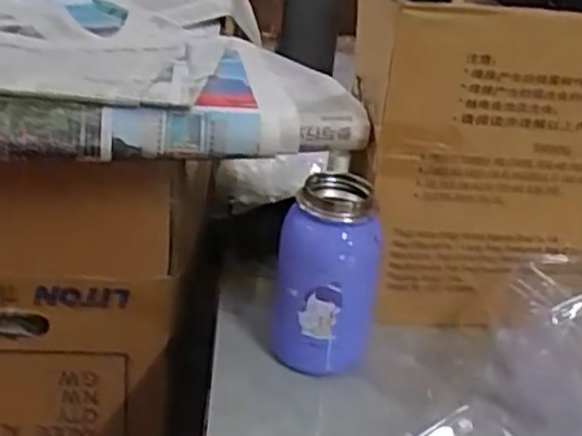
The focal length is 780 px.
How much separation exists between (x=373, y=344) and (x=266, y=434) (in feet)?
0.47

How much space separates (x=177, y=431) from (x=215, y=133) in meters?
0.56

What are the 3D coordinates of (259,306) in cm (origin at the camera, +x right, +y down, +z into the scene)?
(-2.7, 7.7, 67.5)

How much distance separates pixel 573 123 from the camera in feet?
2.00

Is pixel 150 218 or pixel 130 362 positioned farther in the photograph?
pixel 130 362

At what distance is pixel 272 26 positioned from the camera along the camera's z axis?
1.10 m

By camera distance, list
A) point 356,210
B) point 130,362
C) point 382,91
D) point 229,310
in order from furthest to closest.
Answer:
point 130,362 → point 229,310 → point 382,91 → point 356,210

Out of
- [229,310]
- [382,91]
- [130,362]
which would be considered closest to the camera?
[382,91]

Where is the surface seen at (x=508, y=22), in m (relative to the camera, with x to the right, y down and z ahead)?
(0.156, -0.140, 0.556)

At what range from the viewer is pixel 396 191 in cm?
62.2

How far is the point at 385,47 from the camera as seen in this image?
0.60 m

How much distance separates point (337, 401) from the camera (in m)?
0.57

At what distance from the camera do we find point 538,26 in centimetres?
56.5

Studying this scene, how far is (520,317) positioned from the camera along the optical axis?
2.200ft

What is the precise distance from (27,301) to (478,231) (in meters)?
0.41

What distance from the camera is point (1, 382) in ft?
2.54

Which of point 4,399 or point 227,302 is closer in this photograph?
point 227,302

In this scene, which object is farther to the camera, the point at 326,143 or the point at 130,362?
the point at 130,362

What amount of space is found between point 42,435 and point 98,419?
6.0 cm

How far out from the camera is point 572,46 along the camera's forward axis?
1.886 feet

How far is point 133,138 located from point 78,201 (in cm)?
13.7

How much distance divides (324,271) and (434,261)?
13.6 centimetres

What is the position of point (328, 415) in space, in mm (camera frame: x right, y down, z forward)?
(26, 141, 556)
